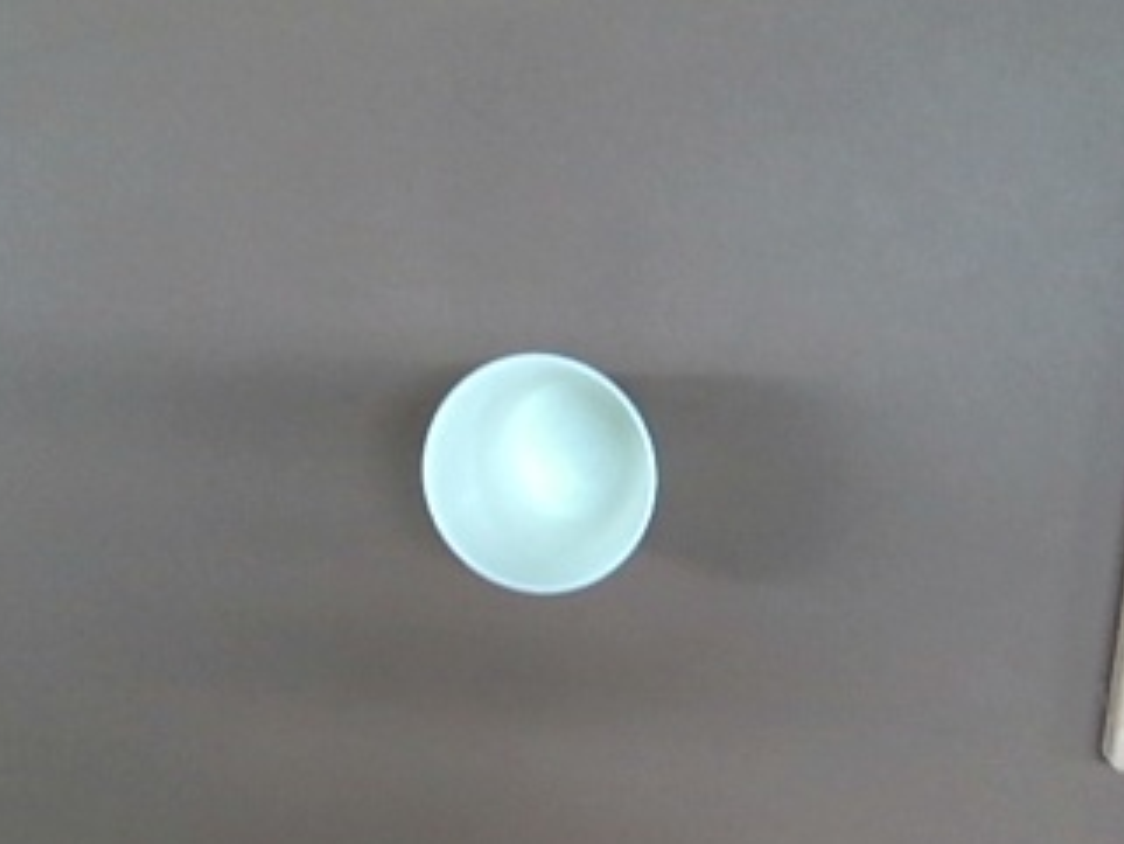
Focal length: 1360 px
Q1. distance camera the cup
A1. 48.6 centimeters

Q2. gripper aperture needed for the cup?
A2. 7.9 centimeters

